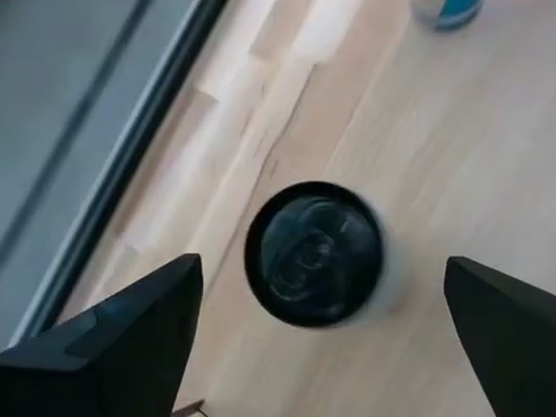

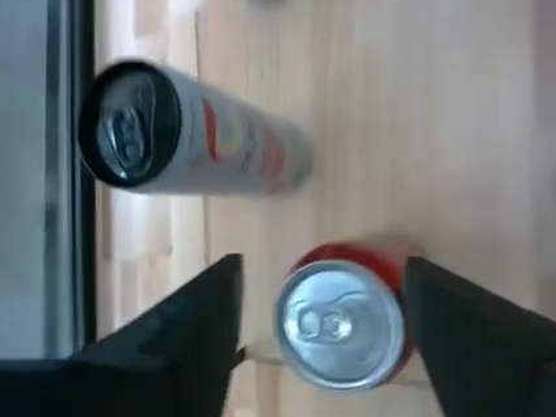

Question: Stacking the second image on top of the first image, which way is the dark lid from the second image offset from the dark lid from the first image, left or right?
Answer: left

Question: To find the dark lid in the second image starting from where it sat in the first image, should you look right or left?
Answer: left

